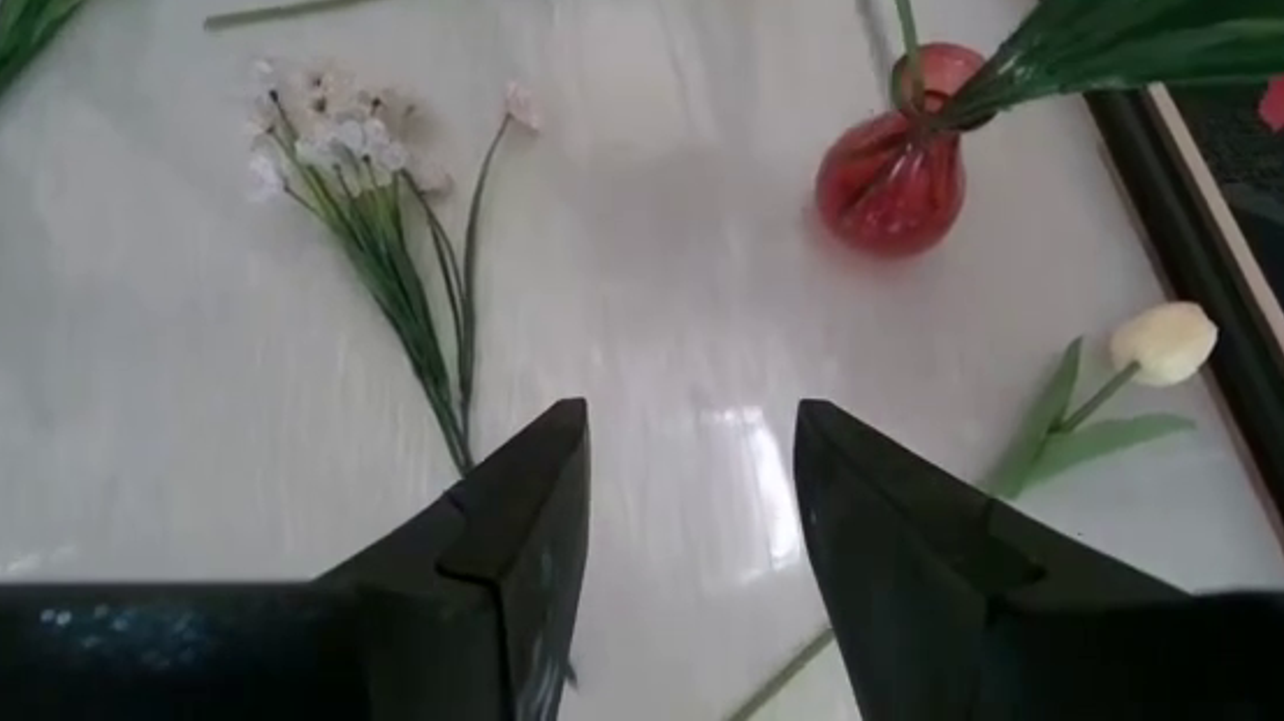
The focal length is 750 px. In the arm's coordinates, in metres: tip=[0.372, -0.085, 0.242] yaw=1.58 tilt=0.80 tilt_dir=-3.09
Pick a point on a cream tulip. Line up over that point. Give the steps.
Cream tulip: pixel (1160, 341)
Where the gripper would land: (671, 583)
Offset right in the picture ≈ 0.223 m
Offset up in the picture ≈ 0.100 m
Picture right, in the arm's axes = (cos(yaw), sin(yaw)) = (cos(1.58), sin(1.58)) = (-0.009, 1.000)
Picture up, in the arm's axes = (-sin(yaw), cos(yaw)) = (-1.000, -0.009)
Move = offset right × picture right + offset up × picture up = 0.223 × (-0.009, 1.000) + 0.100 × (-1.000, -0.009) = (-0.102, 0.222) m
Goal = tip + move = (0.372, -0.085) + (-0.102, 0.222) = (0.270, 0.137) m
Length of the move = √((-0.102)² + 0.222²) = 0.244 m
Already lined up (within 0.02 m)? 0.244 ≥ 0.02, so no
